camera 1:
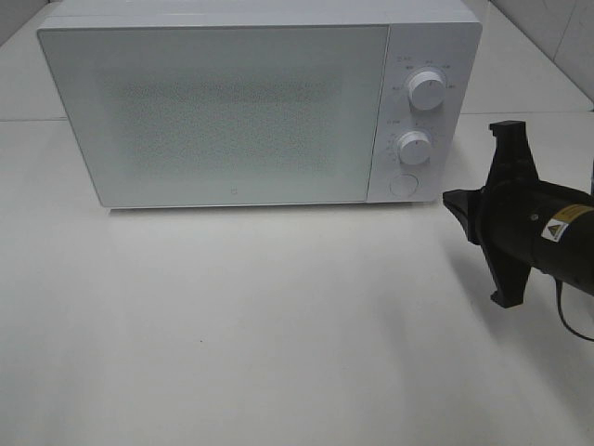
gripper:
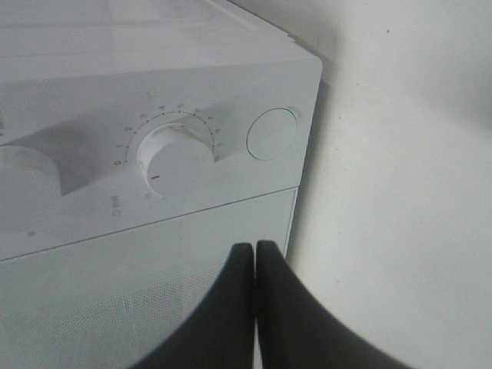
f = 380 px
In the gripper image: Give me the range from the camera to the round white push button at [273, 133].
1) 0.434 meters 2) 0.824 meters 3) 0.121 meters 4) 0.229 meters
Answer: 4
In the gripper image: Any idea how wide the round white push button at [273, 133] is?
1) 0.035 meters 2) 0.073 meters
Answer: 1
